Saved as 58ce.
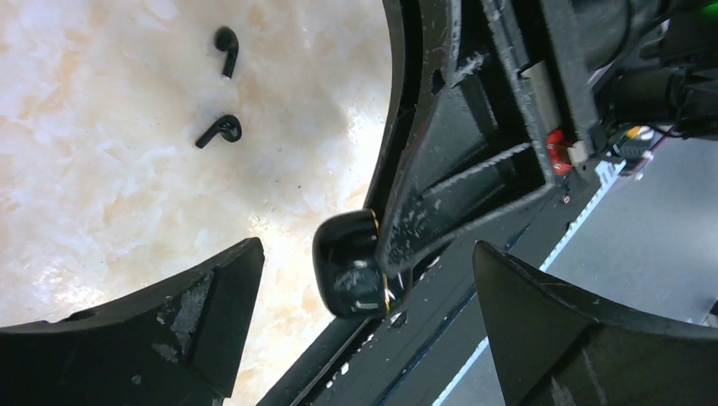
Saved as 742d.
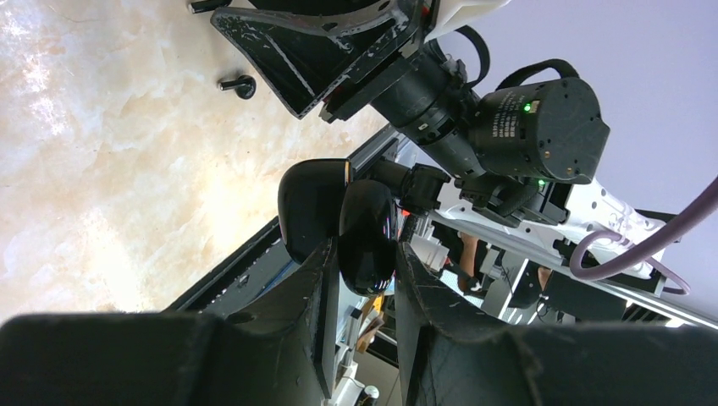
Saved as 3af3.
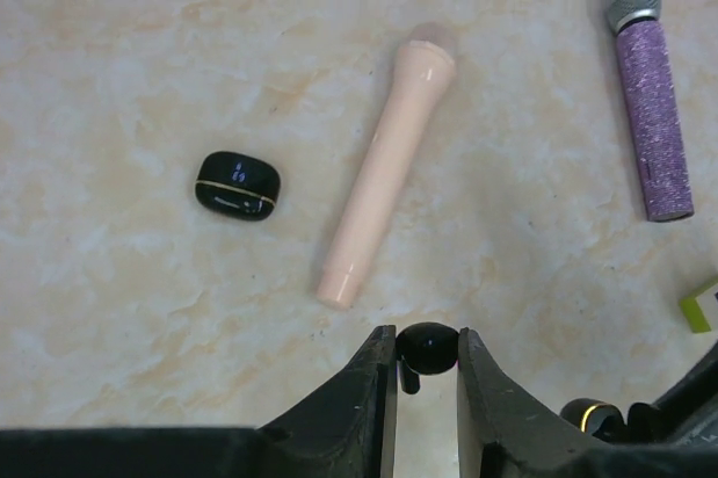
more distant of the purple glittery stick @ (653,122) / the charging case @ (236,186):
The purple glittery stick
